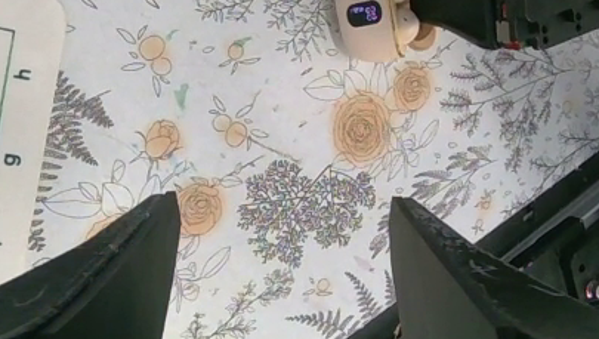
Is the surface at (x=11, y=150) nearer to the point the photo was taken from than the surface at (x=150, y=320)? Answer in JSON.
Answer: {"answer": false}
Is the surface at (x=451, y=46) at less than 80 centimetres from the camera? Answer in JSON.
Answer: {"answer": true}
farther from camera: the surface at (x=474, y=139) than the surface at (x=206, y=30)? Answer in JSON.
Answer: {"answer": true}
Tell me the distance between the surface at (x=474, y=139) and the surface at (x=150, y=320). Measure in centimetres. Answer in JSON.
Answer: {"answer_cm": 31.9}
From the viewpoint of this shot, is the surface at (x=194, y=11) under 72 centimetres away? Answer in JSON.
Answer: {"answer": true}
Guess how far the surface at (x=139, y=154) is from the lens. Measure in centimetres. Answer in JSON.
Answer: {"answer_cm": 30.2}
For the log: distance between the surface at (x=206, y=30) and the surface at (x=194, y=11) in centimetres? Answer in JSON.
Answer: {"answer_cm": 1.1}
